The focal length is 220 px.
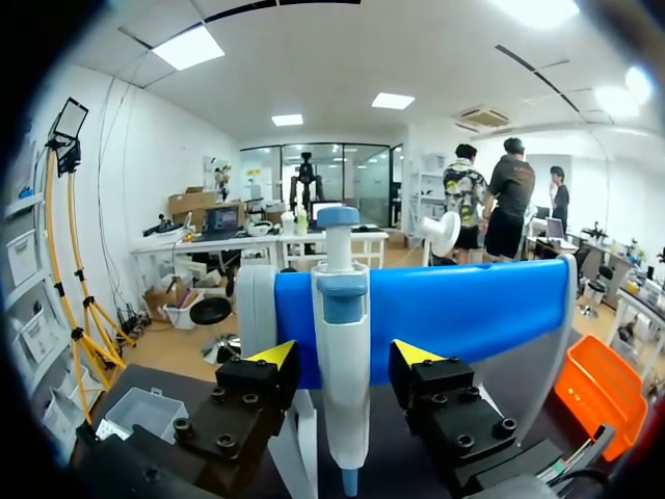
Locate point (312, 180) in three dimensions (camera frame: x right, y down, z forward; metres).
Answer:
(-0.411, -1.070, 2.795)

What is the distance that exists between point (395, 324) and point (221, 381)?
0.091m

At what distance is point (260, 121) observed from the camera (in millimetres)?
3634

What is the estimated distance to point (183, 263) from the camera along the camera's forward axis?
2.249 metres

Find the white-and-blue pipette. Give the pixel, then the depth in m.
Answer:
(341, 312), 0.080 m

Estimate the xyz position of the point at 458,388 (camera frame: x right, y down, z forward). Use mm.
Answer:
(43, 48, 64)

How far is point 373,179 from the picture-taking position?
5528 mm

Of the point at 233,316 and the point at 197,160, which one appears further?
the point at 197,160

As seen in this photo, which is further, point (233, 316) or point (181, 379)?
point (233, 316)

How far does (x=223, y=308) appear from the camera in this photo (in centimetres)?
130.8

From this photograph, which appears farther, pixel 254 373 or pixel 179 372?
pixel 179 372

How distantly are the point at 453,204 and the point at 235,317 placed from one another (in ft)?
7.838

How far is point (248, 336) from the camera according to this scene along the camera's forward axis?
0.103 metres

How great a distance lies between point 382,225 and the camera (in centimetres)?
592.4

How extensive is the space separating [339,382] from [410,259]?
3547 mm

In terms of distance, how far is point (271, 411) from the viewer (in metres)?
0.067

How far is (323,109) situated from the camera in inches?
133.45

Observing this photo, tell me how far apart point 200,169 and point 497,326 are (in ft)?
13.886
